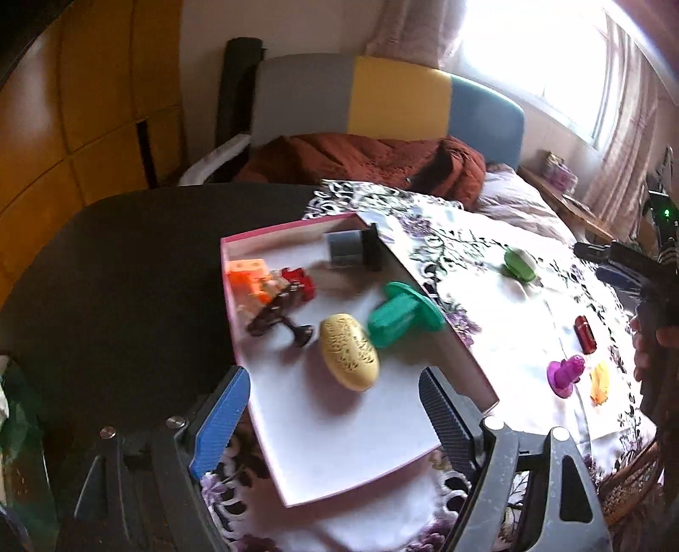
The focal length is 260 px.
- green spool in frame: Yes
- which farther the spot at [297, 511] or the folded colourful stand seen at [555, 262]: Not visible
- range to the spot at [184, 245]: 343 mm
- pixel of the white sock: Not in frame
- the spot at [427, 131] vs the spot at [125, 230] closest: The spot at [125, 230]
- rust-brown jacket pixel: [361, 161]
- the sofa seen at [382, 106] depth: 761 mm
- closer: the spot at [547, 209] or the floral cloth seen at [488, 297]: The floral cloth seen at [488, 297]
